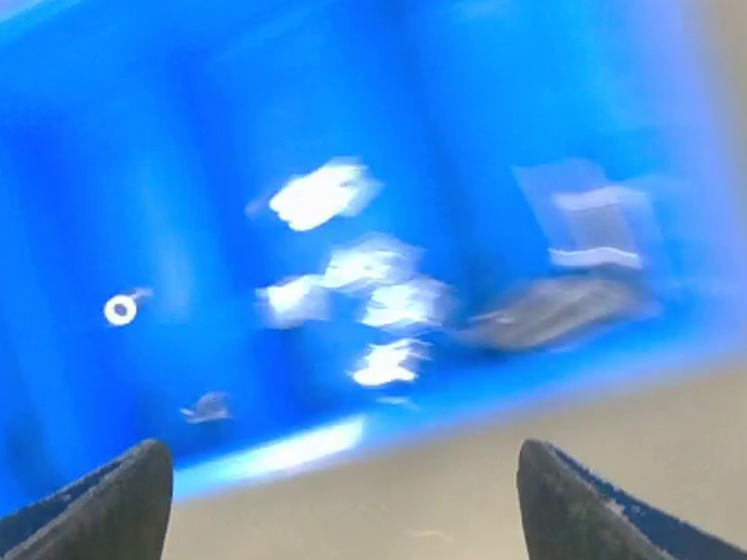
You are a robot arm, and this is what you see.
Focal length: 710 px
Operator: fingertips—the blue tray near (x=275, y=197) distance?
Robot: The distance separating the blue tray from the fingertips is 0.205 m.
